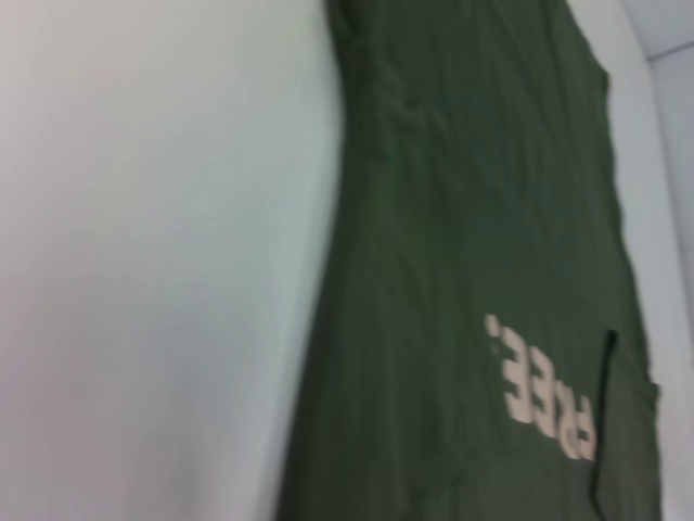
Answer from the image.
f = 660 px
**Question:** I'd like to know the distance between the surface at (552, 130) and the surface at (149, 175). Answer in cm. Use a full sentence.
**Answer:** The 3D distance between the surface at (552, 130) and the surface at (149, 175) comes to 45.2 centimetres.

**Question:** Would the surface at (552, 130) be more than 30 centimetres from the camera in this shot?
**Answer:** yes

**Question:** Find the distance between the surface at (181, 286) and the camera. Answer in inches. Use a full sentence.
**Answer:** From the viewpoint of this photo, the surface at (181, 286) is 7.8 inches away.

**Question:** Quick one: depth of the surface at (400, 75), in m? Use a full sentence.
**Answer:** Relative to the camera, the surface at (400, 75) sits at a depth of 0.349 metres.

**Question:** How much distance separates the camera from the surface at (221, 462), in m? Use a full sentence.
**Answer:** From the viewpoint of this photo, the surface at (221, 462) is 0.194 metres away.

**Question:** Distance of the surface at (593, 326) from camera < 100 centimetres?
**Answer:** yes

